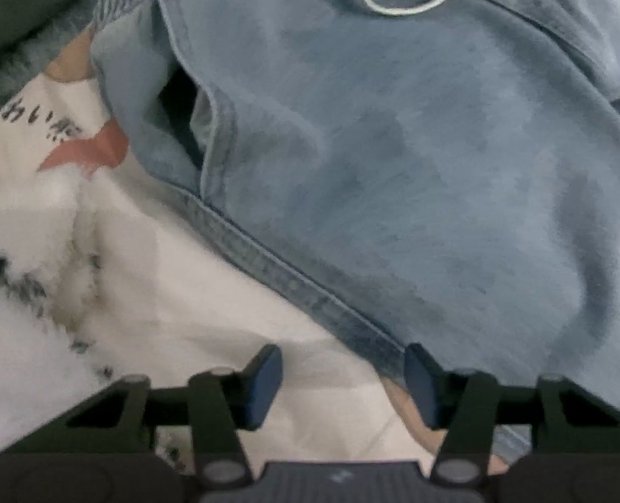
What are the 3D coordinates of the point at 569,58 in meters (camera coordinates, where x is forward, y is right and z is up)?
(0.186, 0.156, 0.119)

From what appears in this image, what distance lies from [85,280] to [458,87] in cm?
19.7

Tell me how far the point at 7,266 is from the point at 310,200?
0.420 feet

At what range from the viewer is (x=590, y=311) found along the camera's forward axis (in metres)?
0.153

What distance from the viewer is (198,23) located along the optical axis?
156 millimetres

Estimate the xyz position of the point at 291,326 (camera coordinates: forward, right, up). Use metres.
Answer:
(0.160, -0.008, -0.030)

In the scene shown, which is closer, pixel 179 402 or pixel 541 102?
pixel 179 402

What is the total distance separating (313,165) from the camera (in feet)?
0.549

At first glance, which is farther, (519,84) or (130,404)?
(519,84)

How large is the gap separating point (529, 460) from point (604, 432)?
0.019 m

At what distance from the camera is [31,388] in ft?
0.348

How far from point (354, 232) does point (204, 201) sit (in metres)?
0.061

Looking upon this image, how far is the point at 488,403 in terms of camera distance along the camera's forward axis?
0.251ft

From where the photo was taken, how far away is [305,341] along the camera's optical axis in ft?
0.521

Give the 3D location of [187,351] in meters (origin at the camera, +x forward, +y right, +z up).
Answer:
(0.157, -0.051, -0.041)

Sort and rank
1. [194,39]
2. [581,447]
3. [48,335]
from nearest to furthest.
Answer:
[581,447] < [48,335] < [194,39]

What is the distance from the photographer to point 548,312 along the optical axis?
15.4cm

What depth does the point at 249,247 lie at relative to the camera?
0.158 m

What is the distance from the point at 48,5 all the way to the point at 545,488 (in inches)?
13.36

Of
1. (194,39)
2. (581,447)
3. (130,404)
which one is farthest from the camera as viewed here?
(194,39)

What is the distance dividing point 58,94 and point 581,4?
344 millimetres

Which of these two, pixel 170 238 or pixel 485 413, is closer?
pixel 485 413

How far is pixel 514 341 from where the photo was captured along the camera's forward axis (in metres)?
0.151
